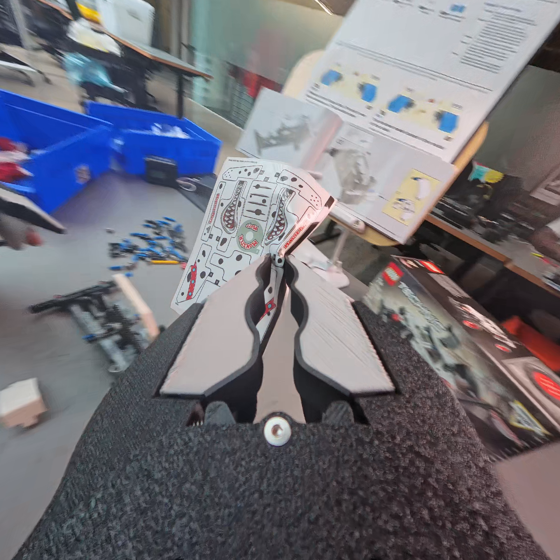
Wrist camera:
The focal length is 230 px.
Q: Find the depth of the surface at <129, 164>. Round it.
A: around 23 in
Q: How far away does the surface at <45, 94> sit from the point where this was shot? Round it.
A: around 104 in
Q: Distance of the surface at <455, 61> relative to the surface at <129, 164>? Round it.
A: around 27 in
Q: what depth is the surface at <305, 292> at
Round it.
A: around 4 in
Q: Depth check: which is nearer the camera, the surface at <232, 2> or the surface at <317, 135>?
A: the surface at <317, 135>
Q: Between the surface at <305, 292> and the surface at <232, 2>, what's the distance? Round it.
A: around 244 in
Q: Is the surface at <455, 61> farther from the camera than the surface at <311, 297>, or is it the other way around?
A: the surface at <455, 61>
